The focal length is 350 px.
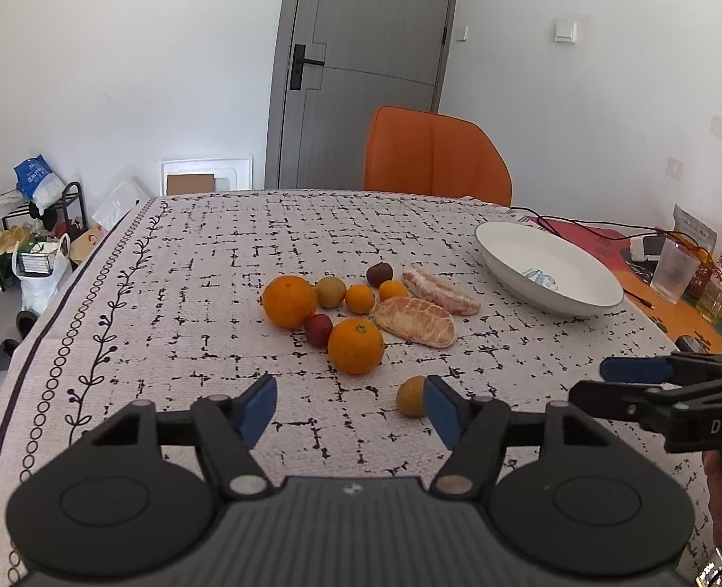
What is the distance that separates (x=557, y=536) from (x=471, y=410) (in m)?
0.059

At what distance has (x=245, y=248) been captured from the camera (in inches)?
14.14

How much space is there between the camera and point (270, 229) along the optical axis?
1.358 ft

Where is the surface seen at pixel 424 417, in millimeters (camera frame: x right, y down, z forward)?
(40, 78, 211)

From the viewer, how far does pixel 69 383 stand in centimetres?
17.3

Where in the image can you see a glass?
(675, 276)

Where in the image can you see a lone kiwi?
[411,397]

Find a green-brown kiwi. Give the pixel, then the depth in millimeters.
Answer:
(330, 290), 287 millimeters

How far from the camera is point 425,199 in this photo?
608 millimetres

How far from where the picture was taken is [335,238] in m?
0.405

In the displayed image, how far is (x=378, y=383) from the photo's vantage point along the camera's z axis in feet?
0.759

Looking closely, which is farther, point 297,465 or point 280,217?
point 280,217

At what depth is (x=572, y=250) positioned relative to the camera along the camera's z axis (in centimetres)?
43.5

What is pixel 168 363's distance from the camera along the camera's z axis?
0.211 meters

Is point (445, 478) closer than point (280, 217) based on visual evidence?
Yes

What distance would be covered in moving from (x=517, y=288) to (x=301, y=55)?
1.581 metres

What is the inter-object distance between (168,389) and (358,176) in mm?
1743

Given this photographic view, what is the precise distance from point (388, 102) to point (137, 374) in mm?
1789

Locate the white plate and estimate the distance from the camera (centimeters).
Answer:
(592, 286), 38.7 centimeters

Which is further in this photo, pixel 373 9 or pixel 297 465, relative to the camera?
pixel 373 9

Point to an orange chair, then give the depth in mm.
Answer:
(431, 158), 901 mm

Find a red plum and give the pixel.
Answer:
(319,329)

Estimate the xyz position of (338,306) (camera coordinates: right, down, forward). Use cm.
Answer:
(-1.9, 1.1, 30.0)
